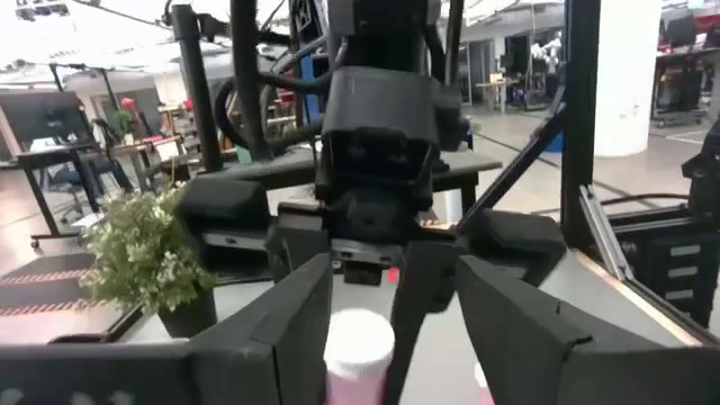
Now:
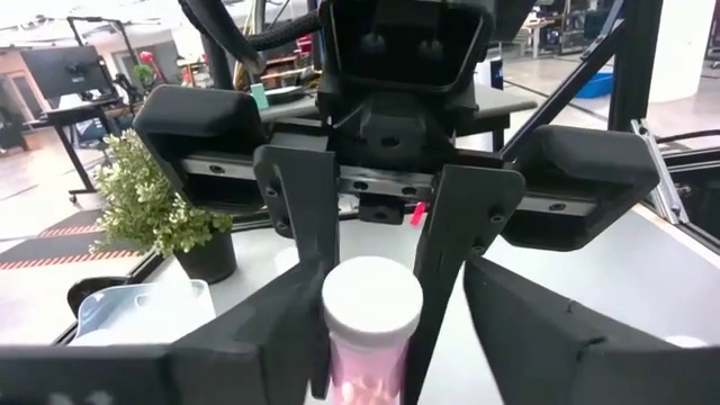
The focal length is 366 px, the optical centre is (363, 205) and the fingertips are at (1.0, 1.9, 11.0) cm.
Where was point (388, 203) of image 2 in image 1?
[369, 268]
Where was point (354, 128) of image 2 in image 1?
[343, 212]
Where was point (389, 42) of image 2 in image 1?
[369, 151]
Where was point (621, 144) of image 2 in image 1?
[539, 224]
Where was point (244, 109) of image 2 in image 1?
[258, 197]
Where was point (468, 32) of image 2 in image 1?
[423, 150]
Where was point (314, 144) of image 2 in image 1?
[312, 223]
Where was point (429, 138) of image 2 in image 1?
[399, 219]
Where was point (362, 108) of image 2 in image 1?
[349, 197]
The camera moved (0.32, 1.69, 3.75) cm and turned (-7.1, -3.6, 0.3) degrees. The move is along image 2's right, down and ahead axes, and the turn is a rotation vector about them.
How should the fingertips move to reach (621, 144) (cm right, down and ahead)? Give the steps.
Same point in image 1: (539, 224)
Lens distortion: small
Corrected for the turn = (539, 224) rotated by (7.1, 3.6, -0.3) degrees = (569, 177)
Shift in x = 569 - 621 = -52 px
Pixels from centre = 569 - 363 = 206 px
Depth = (focal length * move right - pixels from centre * move ahead) / shift = (366 * 0.32 - 206 * 3.75) / (-52) = (117.12 - 772.5) / (-52) = -655.38 / (-52) = 12.6 cm
Right of the camera = (x - centre x) * depth / focal length = (621 - 363) * 12.6 / 366 = 8.9 cm
Down from the camera = (y - centre y) * depth / focal length = (144 - 205) * 12.6 / 366 = -2.1 cm
From the fingertips = (right, down, depth) - fingertips = (8.9, -2.1, 12.6) - (1.0, 1.9, 11.0) = (7.9, -4.0, 1.6) cm
Between the fingers? no
